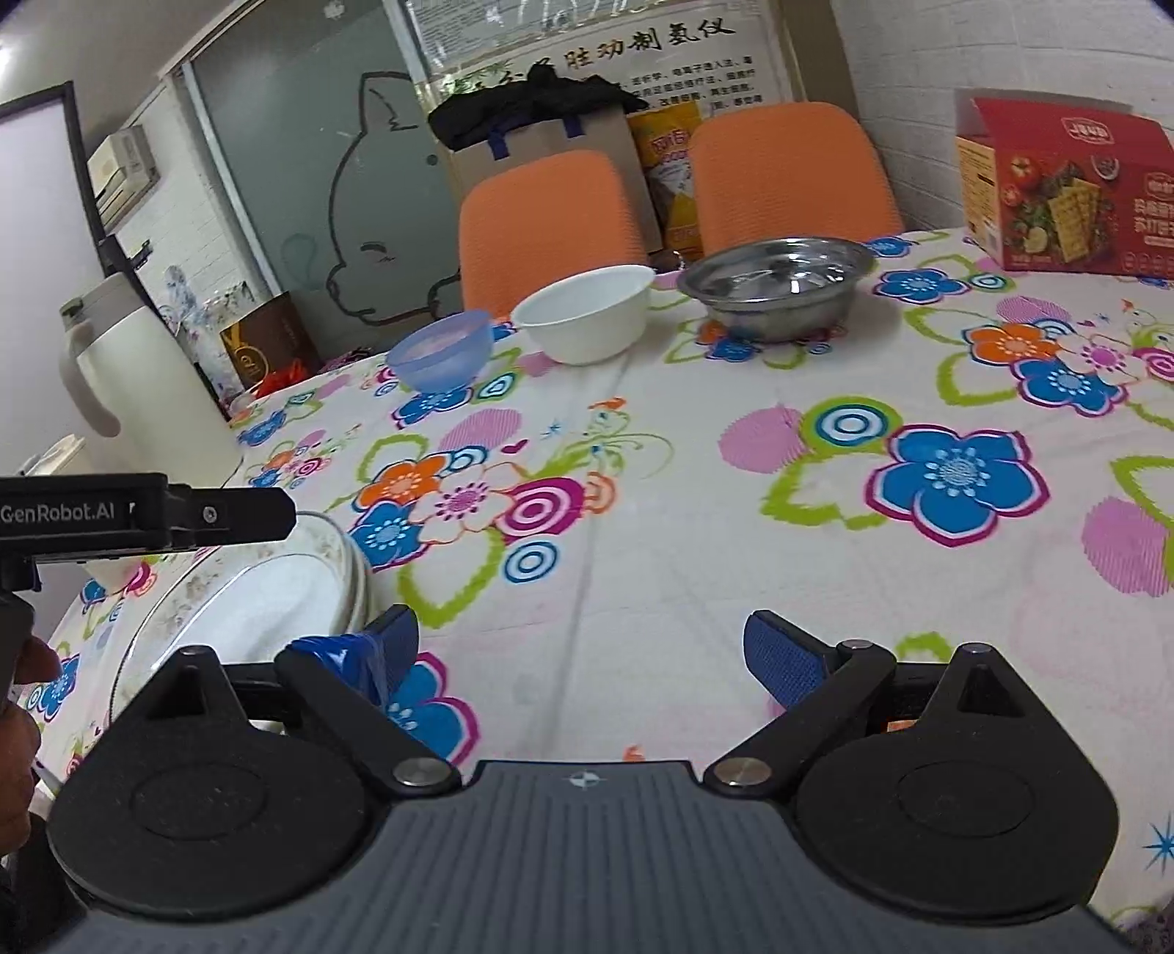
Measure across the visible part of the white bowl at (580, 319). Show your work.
Real span: about 9.1 cm
Opposite edges: (531, 336), (648, 297)
Span in pixels = sqrt((648 - 531)^2 + (336 - 297)^2) = 123 px
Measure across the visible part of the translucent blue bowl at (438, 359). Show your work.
Real span: about 8.9 cm
Opposite edges: (396, 375), (492, 336)
Span in pixels = sqrt((492 - 396)^2 + (375 - 336)^2) = 104 px
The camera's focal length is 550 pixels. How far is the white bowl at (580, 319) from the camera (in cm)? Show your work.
Depth = focal length * real span / span in pixels = 550 * 9.1 / 123 = 40.7 cm
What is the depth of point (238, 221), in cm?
147.9
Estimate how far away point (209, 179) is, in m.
1.375
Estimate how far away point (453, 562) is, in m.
0.277
